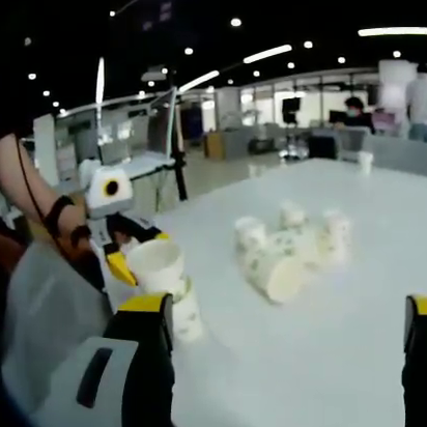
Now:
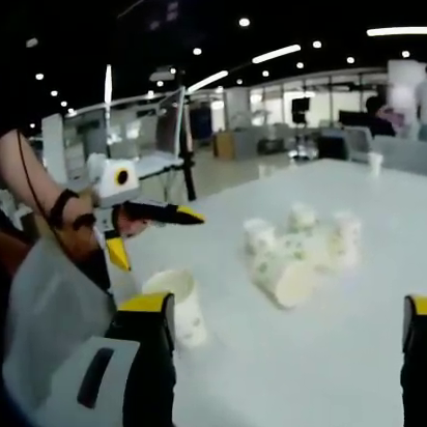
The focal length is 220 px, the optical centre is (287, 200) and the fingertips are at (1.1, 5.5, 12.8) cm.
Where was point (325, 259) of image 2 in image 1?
[315, 256]
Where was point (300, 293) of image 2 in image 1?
[290, 289]
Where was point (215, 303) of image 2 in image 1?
[209, 299]
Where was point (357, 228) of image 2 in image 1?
[345, 225]
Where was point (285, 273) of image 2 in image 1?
[276, 269]
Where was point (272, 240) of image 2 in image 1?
[262, 238]
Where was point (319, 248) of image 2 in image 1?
[309, 245]
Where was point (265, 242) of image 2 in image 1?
[256, 239]
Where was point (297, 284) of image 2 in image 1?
[288, 280]
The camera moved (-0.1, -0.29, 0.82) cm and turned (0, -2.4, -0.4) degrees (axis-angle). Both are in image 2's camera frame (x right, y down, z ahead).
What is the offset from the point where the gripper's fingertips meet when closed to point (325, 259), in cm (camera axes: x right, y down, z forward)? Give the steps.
Match in image 1: (315, 256)
Lens distortion: small
Without the rotation = (315, 256) rotated by (0, 2.4, 0.4) degrees = (324, 257)
Parallax in y = 257 − 259 = -2 px, too small to triangulate
Estimated depth ≈ 36.9 cm
Right of the camera ≈ 6.7 cm
Down from the camera ≈ 10.3 cm
From the fingertips = (right, down, depth) − fingertips = (6.7, 10.3, 36.9) − (1.1, 5.5, 12.8) = (5.6, 4.8, 24.1) cm
Between the fingers? no
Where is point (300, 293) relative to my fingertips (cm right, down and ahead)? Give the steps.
Match in image 1: (290, 289)
Lens distortion: small
Without the rotation = (290, 289) rotated by (0, 2.4, 0.4) degrees = (299, 289)
Parallax in y = 289 − 293 = -4 px, too small to triangulate
Estimated depth ≈ 30.2 cm
Right of the camera ≈ 1.9 cm
Down from the camera ≈ 13.7 cm
From the fingertips = (right, down, depth) − fingertips = (1.9, 13.7, 30.2) − (1.1, 5.5, 12.8) = (0.8, 8.2, 17.4) cm
Between the fingers? no
